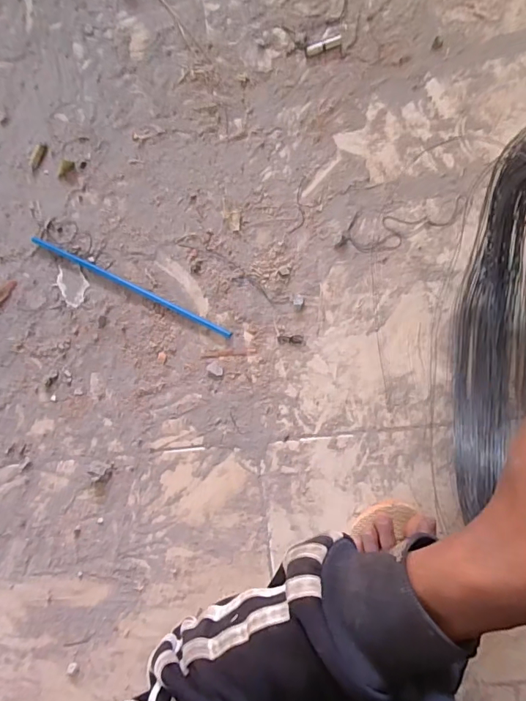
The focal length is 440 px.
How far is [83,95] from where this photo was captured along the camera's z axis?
51.3 cm

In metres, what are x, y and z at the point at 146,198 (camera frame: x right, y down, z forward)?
(-0.133, -0.174, 0.506)

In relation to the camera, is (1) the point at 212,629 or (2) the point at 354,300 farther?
(2) the point at 354,300

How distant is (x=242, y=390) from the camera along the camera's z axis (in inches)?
19.47

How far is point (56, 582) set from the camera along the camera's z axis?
537mm

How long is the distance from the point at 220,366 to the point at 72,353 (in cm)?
18.6

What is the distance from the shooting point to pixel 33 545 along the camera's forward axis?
54.2 centimetres

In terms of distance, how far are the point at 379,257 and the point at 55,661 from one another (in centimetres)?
60.4

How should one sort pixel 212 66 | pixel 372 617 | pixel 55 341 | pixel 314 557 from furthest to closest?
pixel 55 341, pixel 212 66, pixel 314 557, pixel 372 617

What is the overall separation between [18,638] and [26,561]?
0.303 feet

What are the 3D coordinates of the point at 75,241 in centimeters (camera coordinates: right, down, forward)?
(-22.1, -12.9, 52.3)

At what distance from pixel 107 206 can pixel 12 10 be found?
0.259 meters

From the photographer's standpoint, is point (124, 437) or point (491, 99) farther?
point (124, 437)

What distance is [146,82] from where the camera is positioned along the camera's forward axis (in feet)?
1.633

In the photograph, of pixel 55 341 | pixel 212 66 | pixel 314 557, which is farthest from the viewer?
pixel 55 341

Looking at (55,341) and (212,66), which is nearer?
(212,66)

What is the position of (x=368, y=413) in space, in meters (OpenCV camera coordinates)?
(0.112, 0.066, 0.467)

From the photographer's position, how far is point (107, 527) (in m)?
0.527

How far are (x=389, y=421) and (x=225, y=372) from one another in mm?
184

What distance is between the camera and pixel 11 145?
53.1 centimetres

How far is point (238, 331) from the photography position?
1.620 feet

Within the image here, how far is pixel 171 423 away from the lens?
1.678 ft

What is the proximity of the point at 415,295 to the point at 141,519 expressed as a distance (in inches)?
15.61
